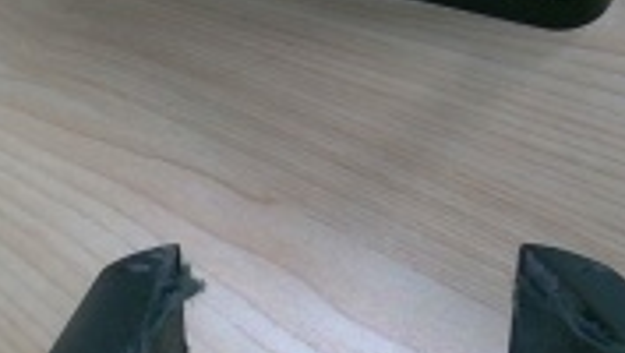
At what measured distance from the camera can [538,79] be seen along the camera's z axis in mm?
222

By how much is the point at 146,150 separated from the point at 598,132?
0.14 metres

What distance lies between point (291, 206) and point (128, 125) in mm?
71

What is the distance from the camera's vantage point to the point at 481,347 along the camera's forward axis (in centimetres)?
17.9

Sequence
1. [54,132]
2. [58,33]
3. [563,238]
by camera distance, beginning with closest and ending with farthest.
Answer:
[563,238], [54,132], [58,33]

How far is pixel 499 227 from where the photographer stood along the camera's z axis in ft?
0.65

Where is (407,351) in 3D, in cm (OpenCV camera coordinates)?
(2.3, 4.2, 18.3)

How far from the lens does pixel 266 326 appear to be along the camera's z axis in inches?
7.76

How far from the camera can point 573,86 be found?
0.714ft

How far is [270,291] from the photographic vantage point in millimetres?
203

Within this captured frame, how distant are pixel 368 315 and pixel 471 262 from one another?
29 mm

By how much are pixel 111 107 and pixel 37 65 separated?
46mm

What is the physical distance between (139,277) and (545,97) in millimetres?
157

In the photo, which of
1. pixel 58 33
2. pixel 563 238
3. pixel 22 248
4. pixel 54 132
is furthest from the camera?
pixel 58 33

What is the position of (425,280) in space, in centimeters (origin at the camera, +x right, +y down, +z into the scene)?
(2.8, 2.7, 19.3)

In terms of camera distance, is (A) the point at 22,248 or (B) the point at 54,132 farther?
(B) the point at 54,132

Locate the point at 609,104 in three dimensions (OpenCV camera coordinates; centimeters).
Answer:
(7.9, -1.9, 21.1)

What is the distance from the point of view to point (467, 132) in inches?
8.55

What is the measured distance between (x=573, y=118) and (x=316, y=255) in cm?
7.8

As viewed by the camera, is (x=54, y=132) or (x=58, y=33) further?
(x=58, y=33)

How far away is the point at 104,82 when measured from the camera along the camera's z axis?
272 mm

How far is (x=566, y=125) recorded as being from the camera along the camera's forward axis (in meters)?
0.21
